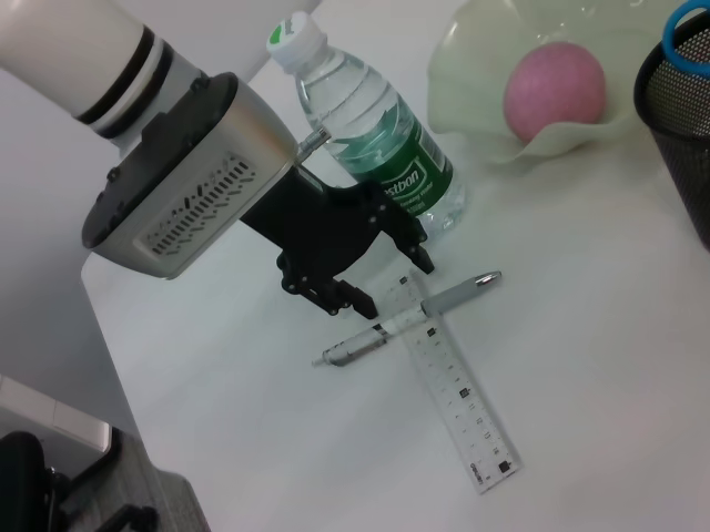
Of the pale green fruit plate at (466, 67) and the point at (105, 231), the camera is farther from the pale green fruit plate at (466, 67).
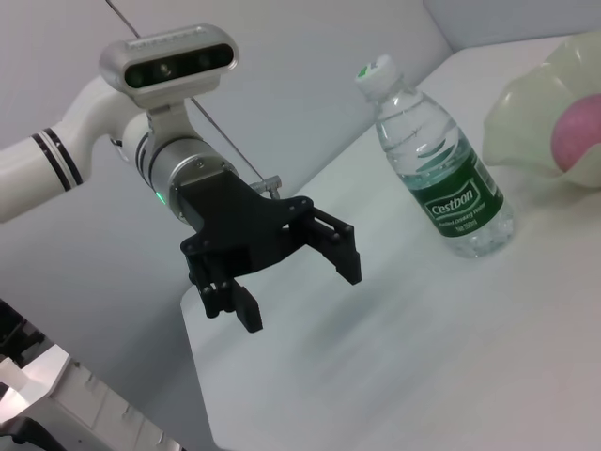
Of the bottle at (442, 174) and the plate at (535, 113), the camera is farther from the plate.
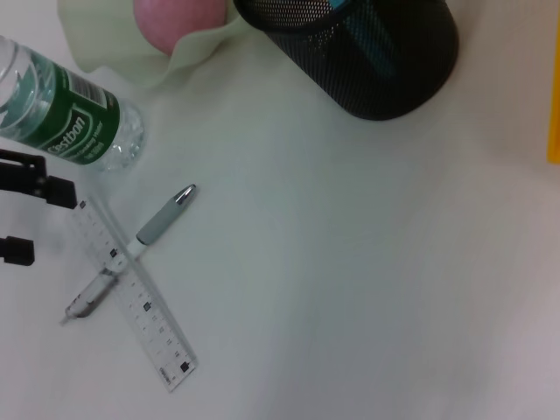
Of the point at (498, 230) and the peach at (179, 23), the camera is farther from the peach at (179, 23).
